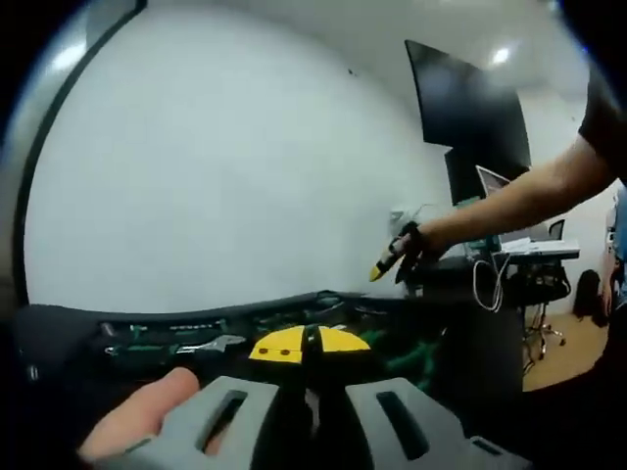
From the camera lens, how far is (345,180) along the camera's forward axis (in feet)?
3.221

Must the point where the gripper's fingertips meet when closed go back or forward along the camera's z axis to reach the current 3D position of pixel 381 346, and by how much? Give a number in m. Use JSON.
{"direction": "forward", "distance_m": 0.083}

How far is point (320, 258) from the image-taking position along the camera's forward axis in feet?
2.764

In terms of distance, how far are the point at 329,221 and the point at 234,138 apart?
51.8 cm

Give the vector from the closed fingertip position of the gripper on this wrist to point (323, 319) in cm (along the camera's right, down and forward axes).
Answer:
(1.4, 10.1, 21.9)

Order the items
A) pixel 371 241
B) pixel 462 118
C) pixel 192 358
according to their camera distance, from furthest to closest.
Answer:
pixel 371 241
pixel 462 118
pixel 192 358

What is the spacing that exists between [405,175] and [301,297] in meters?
1.197

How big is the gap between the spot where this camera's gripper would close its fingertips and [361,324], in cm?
20.8

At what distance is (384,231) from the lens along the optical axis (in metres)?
1.159

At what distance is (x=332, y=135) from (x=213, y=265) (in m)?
0.822

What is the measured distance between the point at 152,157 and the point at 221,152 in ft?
0.814

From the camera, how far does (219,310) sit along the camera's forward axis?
1.585 feet

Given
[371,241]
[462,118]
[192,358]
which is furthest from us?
[371,241]

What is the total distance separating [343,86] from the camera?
111.3 centimetres

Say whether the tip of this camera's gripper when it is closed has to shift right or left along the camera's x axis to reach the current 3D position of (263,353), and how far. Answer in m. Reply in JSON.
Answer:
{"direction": "left", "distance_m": 0.020}

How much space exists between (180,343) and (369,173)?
1141 millimetres

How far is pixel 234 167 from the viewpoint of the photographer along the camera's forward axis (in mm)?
644

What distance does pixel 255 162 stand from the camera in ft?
2.288

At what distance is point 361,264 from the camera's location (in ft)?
3.303

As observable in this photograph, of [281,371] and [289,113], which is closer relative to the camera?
[281,371]

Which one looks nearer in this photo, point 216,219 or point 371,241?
point 216,219

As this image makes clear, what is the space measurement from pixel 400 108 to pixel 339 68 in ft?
2.605

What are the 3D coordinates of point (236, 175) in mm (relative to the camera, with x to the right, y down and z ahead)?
(-274, -198, 648)

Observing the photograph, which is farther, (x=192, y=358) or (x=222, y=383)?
(x=192, y=358)

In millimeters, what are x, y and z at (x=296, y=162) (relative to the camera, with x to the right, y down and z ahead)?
(-86, -296, 813)

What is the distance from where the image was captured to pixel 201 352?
188 millimetres

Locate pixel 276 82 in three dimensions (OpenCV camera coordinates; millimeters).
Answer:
(-195, -729, 789)
